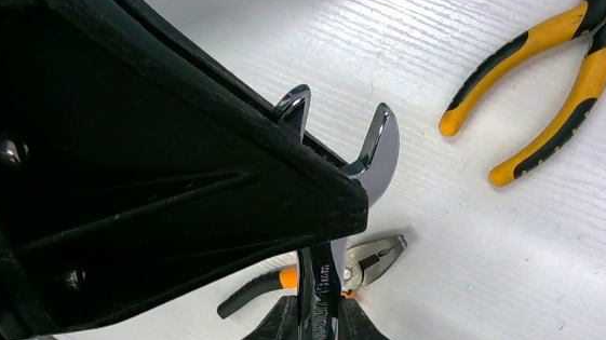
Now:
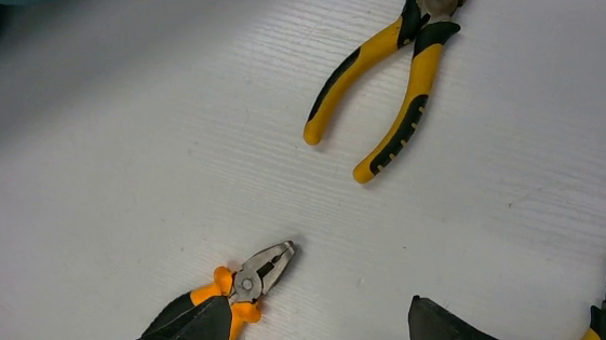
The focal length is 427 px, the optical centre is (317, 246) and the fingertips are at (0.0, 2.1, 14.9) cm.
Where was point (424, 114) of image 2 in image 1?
[587, 118]
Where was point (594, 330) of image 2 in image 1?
out of view
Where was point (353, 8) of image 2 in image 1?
out of view
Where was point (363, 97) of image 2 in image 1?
[512, 89]
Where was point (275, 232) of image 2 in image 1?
[383, 222]
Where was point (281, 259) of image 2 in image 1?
[389, 254]
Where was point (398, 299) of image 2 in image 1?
[506, 311]
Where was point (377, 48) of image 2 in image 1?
[550, 36]
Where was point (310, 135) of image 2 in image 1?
[448, 126]
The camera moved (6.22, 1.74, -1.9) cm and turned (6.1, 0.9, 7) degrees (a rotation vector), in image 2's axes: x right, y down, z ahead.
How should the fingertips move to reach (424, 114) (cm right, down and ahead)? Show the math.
Match in image 1: (587, 118)
Lens distortion: small
With the camera's turn undone = (587, 118) rotated by (-6.1, -0.9, -7) degrees = (556, 137)
Parallax in x = 556 − 424 = 132 px
Pixels from centre = 556 − 317 = 239 px
Depth = (focal length × move right − pixels from centre × move ahead) ÷ parallax = (427 × 6.22 − 239 × (-1.9)) ÷ 132 = (2655.94 − (-454.1)) ÷ 132 = 3110.04 ÷ 132 = 23.6 cm
Right of the camera = (x − centre x) × depth ÷ focal length = (424 − 317) × 23.6 ÷ 427 = 5.9 cm
Down from the camera = (y − centre y) × depth ÷ focal length = (114 − 246) × 23.6 ÷ 427 = -7.3 cm
From the fingertips = (right, down, depth) − fingertips = (5.9, -7.3, 23.6) − (0.0, 2.1, 14.9) = (5.9, -9.4, 8.7) cm
Is that point where the fingertips would close? no
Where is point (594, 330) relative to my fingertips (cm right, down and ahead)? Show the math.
Match in image 1: out of view, so can't triangulate
Depth ≈ 22.2 cm
Right of the camera ≈ 14.6 cm
Down from the camera ≈ 4.4 cm
From the fingertips = (right, down, depth) − fingertips = (14.6, 4.4, 22.2) − (0.0, 2.1, 14.9) = (14.6, 2.3, 7.3) cm
Is that point where the fingertips would close? no
